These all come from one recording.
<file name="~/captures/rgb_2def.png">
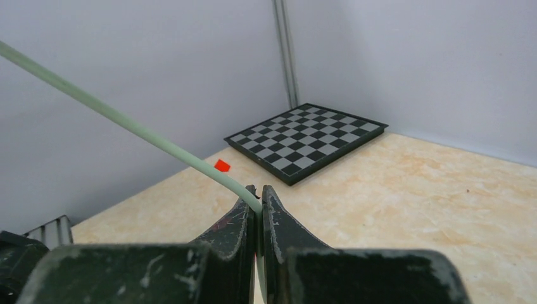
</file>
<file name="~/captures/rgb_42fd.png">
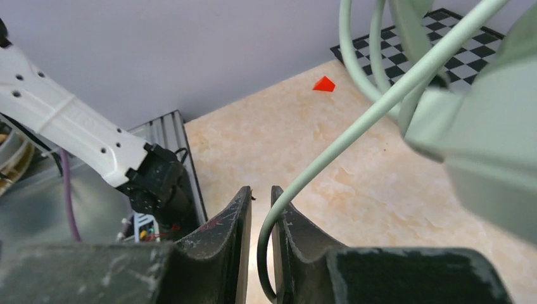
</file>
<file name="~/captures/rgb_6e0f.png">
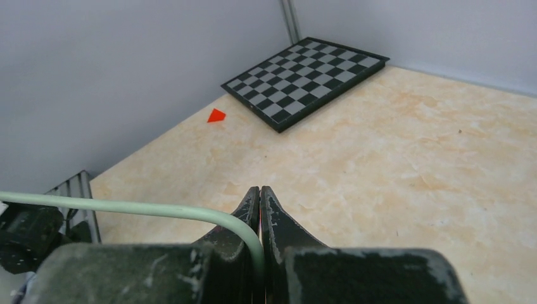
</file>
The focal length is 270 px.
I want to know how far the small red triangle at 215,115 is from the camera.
around 69.6 cm
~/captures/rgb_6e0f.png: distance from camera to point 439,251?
around 32.1 cm
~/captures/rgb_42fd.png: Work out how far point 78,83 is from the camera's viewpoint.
around 59.0 cm
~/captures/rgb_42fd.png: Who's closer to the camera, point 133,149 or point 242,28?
point 133,149
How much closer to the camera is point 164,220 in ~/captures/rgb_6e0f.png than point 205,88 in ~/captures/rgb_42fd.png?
20.5 cm
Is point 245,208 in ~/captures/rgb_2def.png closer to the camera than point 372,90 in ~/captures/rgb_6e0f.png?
yes
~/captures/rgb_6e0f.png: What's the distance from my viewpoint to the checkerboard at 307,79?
around 65.7 cm
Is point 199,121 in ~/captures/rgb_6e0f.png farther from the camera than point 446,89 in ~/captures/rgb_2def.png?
yes
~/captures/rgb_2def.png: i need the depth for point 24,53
around 51.3 cm
